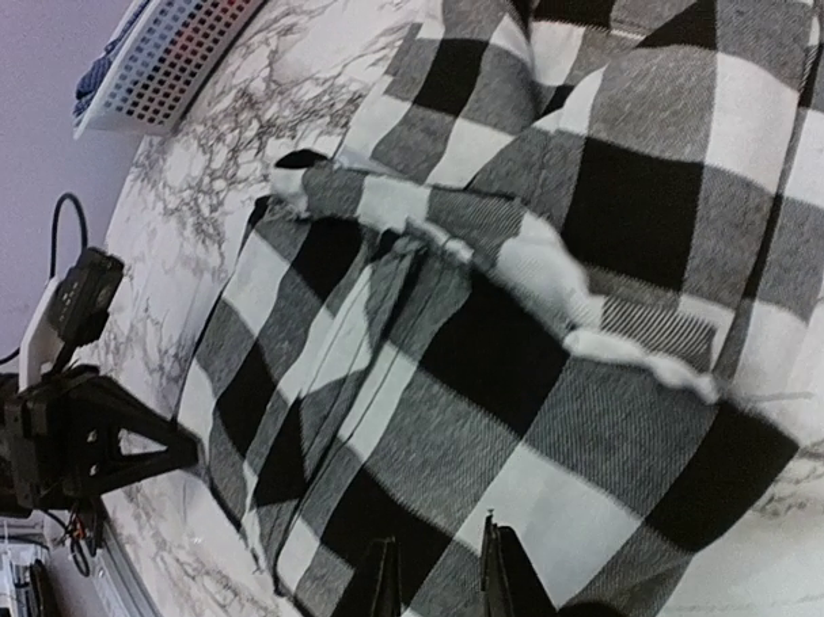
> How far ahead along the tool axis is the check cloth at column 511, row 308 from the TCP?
0.059 m in the pointing direction.
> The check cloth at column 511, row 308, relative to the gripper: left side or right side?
right
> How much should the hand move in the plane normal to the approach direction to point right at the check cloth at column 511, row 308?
Move 0.024 m right and 0.033 m up.
